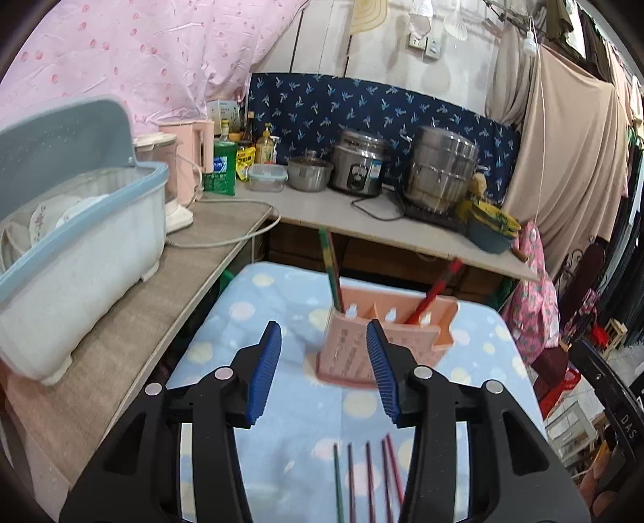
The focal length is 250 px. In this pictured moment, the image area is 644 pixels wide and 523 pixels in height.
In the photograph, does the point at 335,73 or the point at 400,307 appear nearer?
the point at 400,307

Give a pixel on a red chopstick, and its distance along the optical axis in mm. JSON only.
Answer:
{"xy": [436, 288], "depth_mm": 308}

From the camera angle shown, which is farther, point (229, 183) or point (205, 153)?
point (229, 183)

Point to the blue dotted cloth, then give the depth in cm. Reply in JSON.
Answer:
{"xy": [281, 314], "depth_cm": 45.0}

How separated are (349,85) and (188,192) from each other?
0.888m

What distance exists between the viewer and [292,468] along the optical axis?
224mm

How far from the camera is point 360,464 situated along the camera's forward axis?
237 mm

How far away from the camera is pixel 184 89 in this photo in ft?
1.890

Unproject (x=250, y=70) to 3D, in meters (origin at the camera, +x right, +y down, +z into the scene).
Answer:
(-0.364, -0.953, 0.929)

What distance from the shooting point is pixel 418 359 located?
30.9 centimetres

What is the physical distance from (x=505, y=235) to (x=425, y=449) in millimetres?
962

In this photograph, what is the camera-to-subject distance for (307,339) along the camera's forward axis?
41.0 cm

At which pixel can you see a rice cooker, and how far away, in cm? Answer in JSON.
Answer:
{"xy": [360, 165], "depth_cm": 90.6}

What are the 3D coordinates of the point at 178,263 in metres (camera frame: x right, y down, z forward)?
(-0.277, 0.005, 0.419)

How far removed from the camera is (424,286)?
97.7cm

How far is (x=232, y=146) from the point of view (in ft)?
2.260

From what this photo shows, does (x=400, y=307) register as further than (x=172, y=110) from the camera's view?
No

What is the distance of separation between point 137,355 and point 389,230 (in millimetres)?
738

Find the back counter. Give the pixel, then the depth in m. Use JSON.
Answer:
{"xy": [342, 209], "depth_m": 0.851}

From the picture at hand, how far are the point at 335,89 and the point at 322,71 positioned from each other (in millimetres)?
178

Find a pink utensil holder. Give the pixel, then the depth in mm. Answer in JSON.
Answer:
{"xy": [350, 345], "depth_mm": 296}

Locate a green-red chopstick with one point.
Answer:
(331,274)

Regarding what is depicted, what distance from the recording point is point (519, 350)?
0.831m
